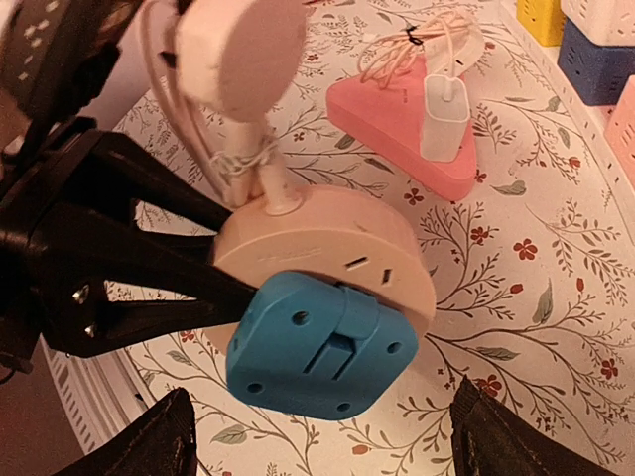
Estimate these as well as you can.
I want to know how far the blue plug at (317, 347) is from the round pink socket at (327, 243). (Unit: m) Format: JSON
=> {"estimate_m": 0.036}
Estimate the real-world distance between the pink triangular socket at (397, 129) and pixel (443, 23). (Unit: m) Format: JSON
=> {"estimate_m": 0.084}
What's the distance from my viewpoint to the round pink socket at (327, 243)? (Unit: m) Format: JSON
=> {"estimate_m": 0.109}
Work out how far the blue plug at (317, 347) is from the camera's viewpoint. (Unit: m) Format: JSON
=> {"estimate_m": 0.111}
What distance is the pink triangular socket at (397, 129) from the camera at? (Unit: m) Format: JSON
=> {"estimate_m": 0.231}
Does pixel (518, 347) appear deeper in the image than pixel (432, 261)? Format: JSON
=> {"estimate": false}
